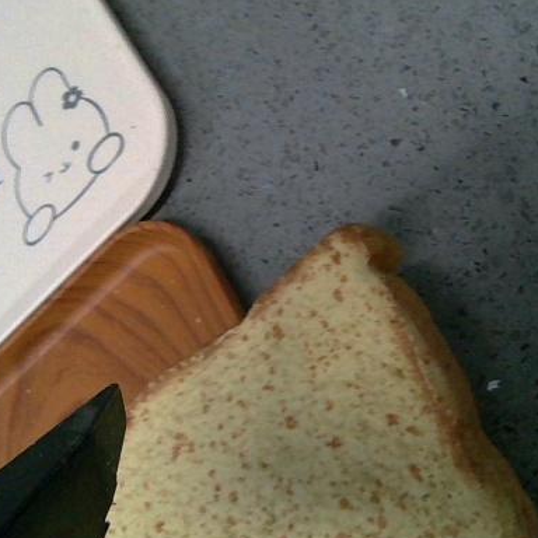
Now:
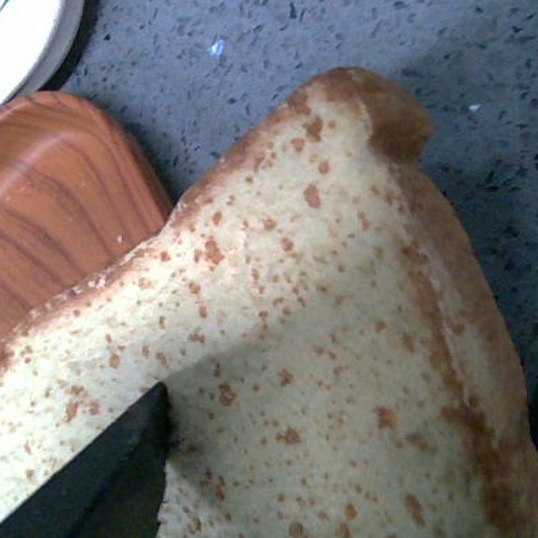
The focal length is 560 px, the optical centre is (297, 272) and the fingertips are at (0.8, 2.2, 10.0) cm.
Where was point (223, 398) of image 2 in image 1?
[288, 425]
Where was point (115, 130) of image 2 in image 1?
[197, 245]
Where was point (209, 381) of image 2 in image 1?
[277, 415]
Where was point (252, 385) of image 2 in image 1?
[308, 413]
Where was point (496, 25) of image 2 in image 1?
[447, 178]
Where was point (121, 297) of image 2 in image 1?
[213, 366]
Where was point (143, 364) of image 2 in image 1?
[226, 409]
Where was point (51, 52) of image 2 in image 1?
[151, 191]
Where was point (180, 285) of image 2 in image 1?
[255, 354]
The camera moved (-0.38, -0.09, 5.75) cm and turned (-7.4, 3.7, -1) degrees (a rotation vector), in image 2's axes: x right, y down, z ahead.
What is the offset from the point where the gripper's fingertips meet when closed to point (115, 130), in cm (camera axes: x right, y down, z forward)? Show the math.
Match in image 1: (197, 245)
Lens distortion: small
Corrected for the turn = (197, 245) rotated by (7.4, -3.7, 1) degrees = (158, 169)
Disparity in x = 158 − 115 = 43 px
Pixels from centre = 158 − 297 = -139 px
Depth = (focal length × move right − pixels from centre × move ahead) ÷ disparity = (560 × (-0.38) − (-139) × 5.75) ÷ 43 = (-212.8 − (-799.25)) ÷ 43 = 586.45 ÷ 43 = 13.6 cm
Right of the camera = (x − centre x) × depth ÷ focal length = (115 − 297) × 13.6 ÷ 560 = -4.4 cm
Down from the camera = (y − centre y) × depth ÷ focal length = (130 − 272) × 13.6 ÷ 560 = -3.4 cm
Offset = (right, down, depth) − fingertips = (-4.4, -3.4, 13.6) − (0.8, 2.2, 10.0) = (-5.2, -5.6, 3.6) cm
Between the fingers? no
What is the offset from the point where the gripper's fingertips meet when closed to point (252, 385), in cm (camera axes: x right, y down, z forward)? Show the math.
Match in image 1: (308, 413)
Lens distortion: small
Corrected for the turn = (308, 413) rotated by (7.4, -3.7, 1) degrees = (270, 338)
Disparity in y = 338 − 385 = -47 px
Pixels from centre = 338 − 272 = 66 px
Depth = (focal length × move down − pixels from centre × move ahead) ÷ disparity = (560 × (-0.09) − 66 × 5.75) ÷ (-47) = (-50.4 − 379.5) ÷ (-47) = -429.9 ÷ (-47) = 9.1 cm
Right of the camera = (x − centre x) × depth ÷ focal length = (252 − 297) × 9.1 ÷ 560 = -0.7 cm
Down from the camera = (y − centre y) × depth ÷ focal length = (385 − 272) × 9.1 ÷ 560 = 1.8 cm
Offset = (right, down, depth) − fingertips = (-0.7, 1.8, 9.1) − (0.8, 2.2, 10.0) = (-1.5, -0.4, -0.9) cm
Between the fingers? yes
